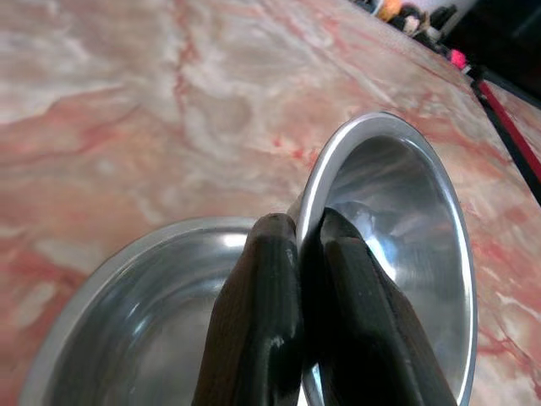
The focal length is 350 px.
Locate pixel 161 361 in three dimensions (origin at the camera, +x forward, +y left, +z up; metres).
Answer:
(0.155, 0.050, -0.072)

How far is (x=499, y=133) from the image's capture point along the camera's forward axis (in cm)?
65.5

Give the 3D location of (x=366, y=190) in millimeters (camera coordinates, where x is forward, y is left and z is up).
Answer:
(150, -41, 6)

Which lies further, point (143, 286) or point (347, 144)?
point (143, 286)

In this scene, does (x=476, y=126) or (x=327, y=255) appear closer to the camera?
(x=327, y=255)

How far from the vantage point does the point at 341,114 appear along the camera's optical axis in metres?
0.399

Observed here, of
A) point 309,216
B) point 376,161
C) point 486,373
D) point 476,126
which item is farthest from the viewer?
point 476,126

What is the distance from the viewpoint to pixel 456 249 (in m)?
0.159

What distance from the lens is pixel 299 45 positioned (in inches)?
18.49

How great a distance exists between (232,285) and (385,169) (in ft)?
0.331

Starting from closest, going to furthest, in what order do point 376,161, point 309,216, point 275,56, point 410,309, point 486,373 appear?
point 410,309 → point 309,216 → point 376,161 → point 486,373 → point 275,56

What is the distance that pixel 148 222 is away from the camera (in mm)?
205

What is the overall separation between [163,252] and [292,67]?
324 millimetres

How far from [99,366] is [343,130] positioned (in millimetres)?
134

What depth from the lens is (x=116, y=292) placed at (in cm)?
15.3

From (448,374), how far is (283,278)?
4.98 inches

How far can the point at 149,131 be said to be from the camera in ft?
0.826

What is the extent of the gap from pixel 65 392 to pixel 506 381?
0.957 feet

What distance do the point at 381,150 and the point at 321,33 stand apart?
476 millimetres

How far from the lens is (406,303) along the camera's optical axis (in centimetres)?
6.5

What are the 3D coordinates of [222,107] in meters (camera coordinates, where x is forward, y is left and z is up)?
(0.307, 0.044, 0.086)

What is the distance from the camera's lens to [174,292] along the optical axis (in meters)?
0.173

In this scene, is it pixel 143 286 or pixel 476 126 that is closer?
pixel 143 286
